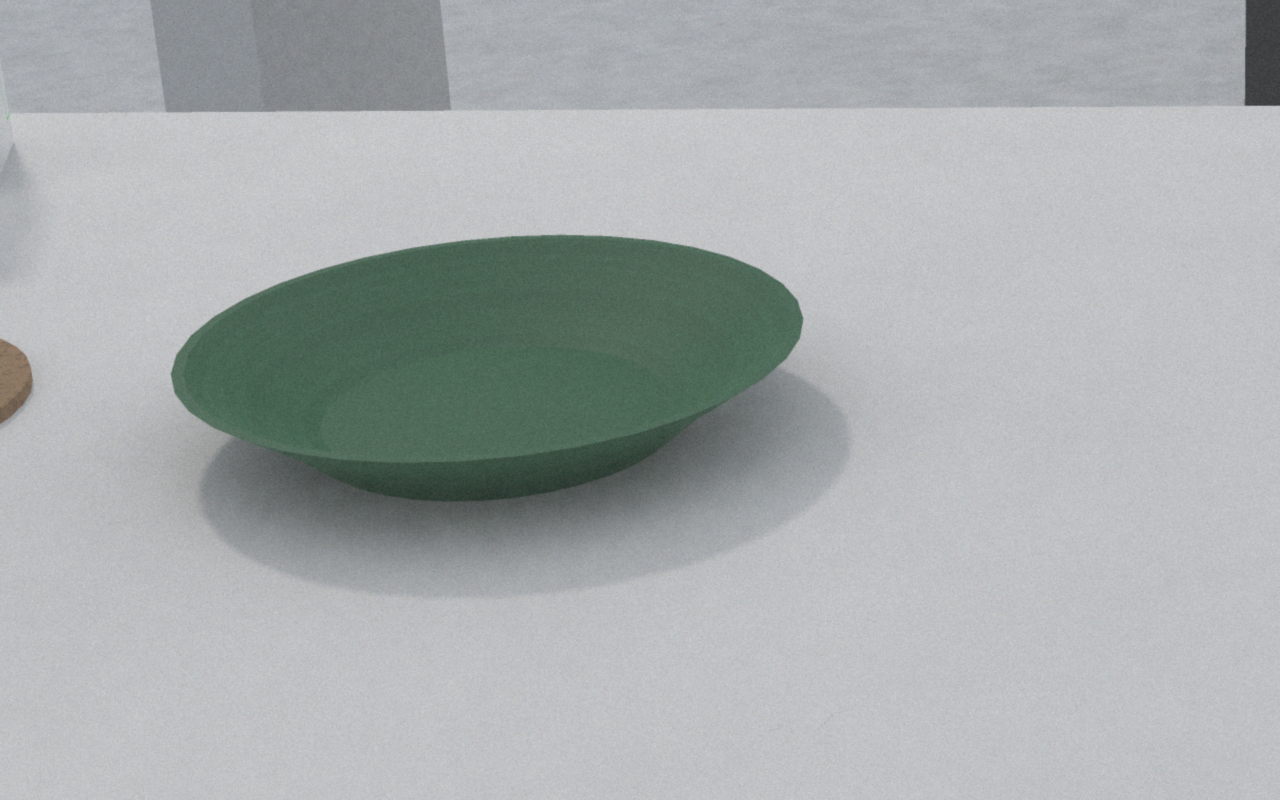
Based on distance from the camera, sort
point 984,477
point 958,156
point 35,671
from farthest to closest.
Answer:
point 958,156 → point 984,477 → point 35,671

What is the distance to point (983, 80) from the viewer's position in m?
4.144

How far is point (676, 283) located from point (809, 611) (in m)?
0.165

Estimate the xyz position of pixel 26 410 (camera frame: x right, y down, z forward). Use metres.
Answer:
(-0.160, 0.003, 0.713)

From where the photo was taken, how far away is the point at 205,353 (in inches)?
26.80

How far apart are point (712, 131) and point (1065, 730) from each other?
42.2 centimetres

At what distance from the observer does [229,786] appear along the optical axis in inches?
20.49

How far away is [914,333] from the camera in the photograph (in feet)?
2.356

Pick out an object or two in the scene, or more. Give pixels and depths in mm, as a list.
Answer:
- plate (488, 361): 711 mm

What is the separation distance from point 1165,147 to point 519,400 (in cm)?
27.0

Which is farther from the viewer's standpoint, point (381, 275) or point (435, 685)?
point (381, 275)

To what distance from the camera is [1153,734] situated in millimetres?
513

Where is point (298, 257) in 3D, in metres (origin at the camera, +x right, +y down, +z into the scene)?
(-0.102, -0.043, 0.815)

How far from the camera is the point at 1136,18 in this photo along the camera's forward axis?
14.497 feet

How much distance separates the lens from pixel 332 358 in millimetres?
707

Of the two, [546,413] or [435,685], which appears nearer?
[435,685]

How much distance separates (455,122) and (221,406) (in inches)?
11.90

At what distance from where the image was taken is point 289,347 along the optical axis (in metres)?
0.703
